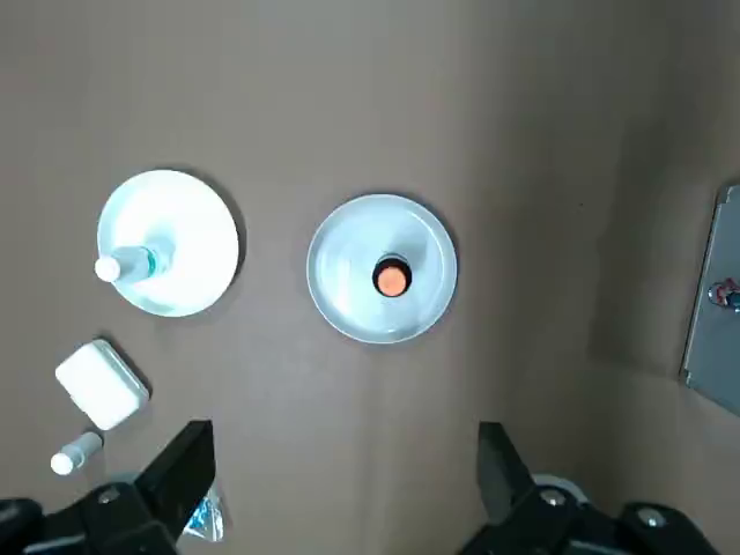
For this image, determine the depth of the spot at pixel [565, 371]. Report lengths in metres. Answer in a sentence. The spot at pixel [565, 371] sits 0.574 metres from the camera.
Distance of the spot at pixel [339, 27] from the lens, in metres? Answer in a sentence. The spot at pixel [339, 27] is at a depth of 0.529 metres.
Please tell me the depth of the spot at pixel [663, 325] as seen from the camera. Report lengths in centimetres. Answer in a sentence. In this image, the depth of the spot at pixel [663, 325] is roughly 55.8 centimetres.
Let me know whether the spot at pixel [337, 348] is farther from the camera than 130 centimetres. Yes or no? no
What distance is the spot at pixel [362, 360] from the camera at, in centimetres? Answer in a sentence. From where the picture was taken, the spot at pixel [362, 360] is about 58.9 centimetres away.
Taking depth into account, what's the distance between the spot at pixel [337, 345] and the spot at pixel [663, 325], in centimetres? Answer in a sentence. The spot at pixel [337, 345] and the spot at pixel [663, 325] sit about 41.3 centimetres from each other.
